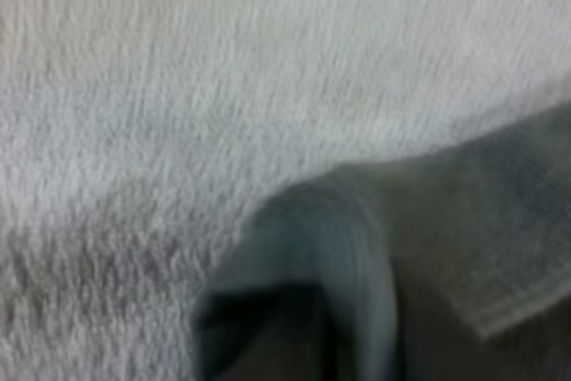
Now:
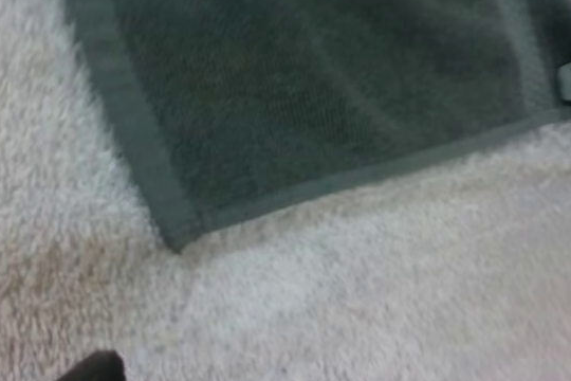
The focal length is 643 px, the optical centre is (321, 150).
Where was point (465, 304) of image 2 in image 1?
out of view
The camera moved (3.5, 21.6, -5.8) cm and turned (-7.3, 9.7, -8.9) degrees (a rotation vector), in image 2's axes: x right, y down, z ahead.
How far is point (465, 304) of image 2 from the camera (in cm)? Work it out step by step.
Match in image 1: out of view, so can't triangulate
Depth by eye ≈ 26.9 cm
